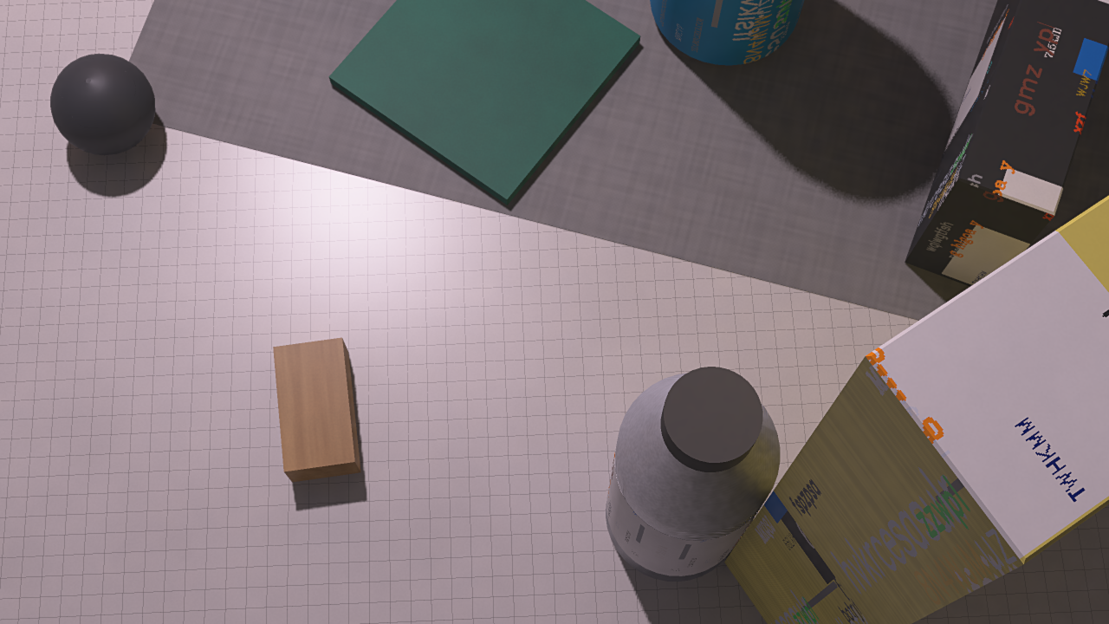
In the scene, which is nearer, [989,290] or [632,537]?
[989,290]

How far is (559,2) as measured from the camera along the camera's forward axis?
0.655m

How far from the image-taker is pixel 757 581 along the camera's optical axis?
545 mm

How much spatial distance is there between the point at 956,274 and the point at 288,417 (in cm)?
28.1

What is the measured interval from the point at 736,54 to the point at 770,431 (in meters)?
0.218

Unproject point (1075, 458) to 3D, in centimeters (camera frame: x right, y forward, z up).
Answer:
(11.1, 31.1, -3.1)

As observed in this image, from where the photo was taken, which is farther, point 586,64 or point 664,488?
point 586,64

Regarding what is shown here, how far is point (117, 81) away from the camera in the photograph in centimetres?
60.5

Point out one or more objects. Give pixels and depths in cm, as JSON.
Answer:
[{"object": "ball", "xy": [102, 104], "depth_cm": 60.1}, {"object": "tile", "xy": [486, 79], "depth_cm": 64.3}]

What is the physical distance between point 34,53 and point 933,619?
0.456 meters

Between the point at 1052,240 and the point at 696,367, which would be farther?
the point at 696,367

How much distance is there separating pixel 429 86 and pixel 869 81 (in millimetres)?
195

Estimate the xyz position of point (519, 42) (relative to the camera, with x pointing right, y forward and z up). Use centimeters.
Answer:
(-1.6, 64.9, 12.0)

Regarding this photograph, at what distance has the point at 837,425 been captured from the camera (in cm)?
36.2

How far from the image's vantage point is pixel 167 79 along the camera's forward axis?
0.650 meters

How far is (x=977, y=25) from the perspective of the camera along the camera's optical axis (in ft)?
2.163

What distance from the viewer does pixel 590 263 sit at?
0.622 m

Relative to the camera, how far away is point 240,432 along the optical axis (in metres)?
0.598
